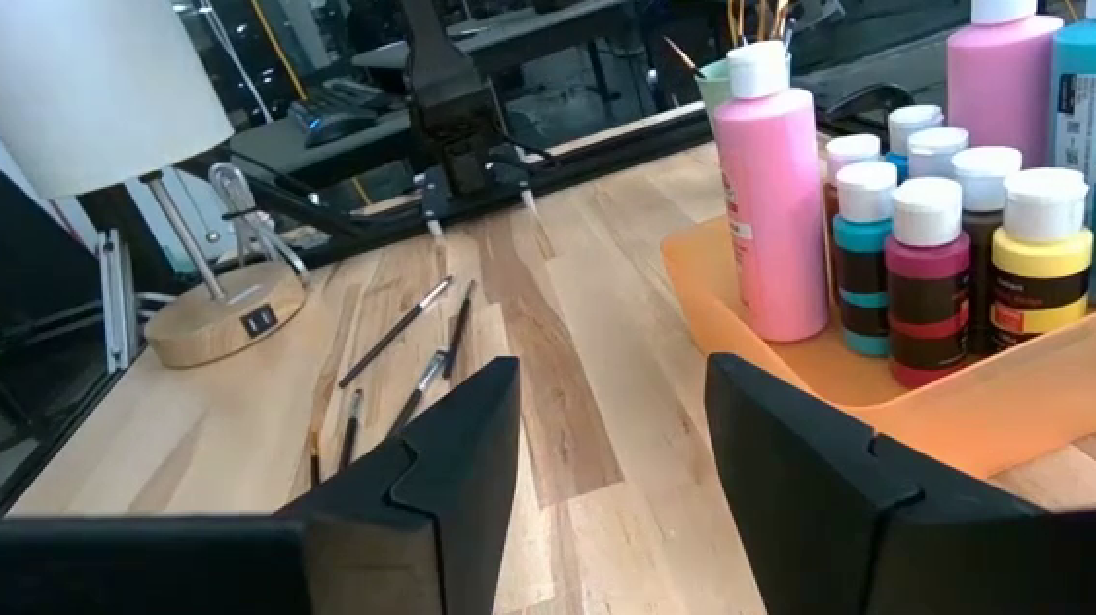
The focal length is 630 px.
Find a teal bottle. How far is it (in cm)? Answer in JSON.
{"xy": [869, 178], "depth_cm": 29.8}
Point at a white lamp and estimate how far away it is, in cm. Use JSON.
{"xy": [55, 28], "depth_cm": 44.7}
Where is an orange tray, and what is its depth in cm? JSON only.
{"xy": [1085, 376], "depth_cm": 23.7}
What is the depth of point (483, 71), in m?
1.106
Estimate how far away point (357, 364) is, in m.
0.475
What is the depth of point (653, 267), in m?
0.490
